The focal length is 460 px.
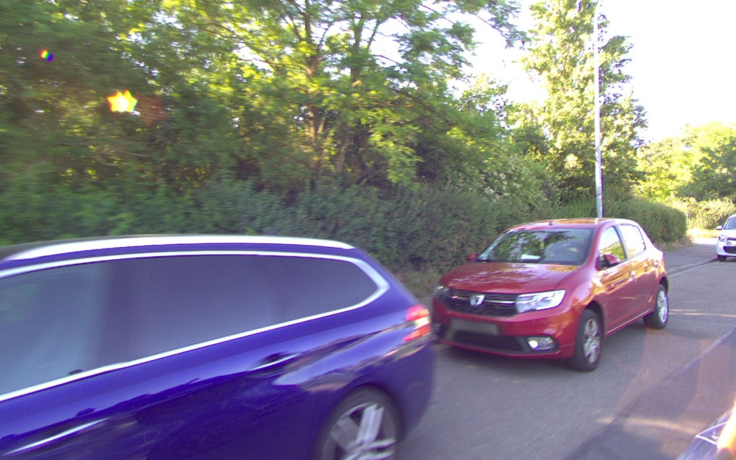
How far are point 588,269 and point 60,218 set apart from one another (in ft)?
18.4

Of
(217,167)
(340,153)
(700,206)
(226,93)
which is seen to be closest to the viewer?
(226,93)

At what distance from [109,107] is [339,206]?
3616 mm

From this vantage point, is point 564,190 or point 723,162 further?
point 723,162

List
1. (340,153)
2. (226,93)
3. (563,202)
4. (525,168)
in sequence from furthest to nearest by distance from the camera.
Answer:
(563,202) → (525,168) → (340,153) → (226,93)

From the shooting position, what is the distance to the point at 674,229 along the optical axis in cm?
1997

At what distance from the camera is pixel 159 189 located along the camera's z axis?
6.61 metres

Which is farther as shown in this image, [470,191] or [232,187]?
[470,191]

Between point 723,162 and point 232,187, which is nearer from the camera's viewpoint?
point 232,187

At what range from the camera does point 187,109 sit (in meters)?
6.07

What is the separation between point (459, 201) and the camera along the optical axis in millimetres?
9880

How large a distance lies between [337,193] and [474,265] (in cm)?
289

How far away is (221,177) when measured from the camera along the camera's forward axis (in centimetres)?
684

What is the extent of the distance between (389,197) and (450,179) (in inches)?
106

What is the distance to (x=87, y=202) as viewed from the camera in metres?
4.74

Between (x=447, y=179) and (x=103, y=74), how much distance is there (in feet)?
28.1

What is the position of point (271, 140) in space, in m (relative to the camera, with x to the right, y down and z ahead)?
(-1.43, -1.29, 6.77)

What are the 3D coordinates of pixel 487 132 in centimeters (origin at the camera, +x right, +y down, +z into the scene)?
(216, -170, 852)

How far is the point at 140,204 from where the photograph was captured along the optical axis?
5.41 m

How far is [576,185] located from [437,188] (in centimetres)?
761

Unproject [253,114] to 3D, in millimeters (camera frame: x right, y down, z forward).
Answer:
(-1690, -1633, 6645)

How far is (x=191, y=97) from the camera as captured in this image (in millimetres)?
5992

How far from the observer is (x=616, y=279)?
536 centimetres
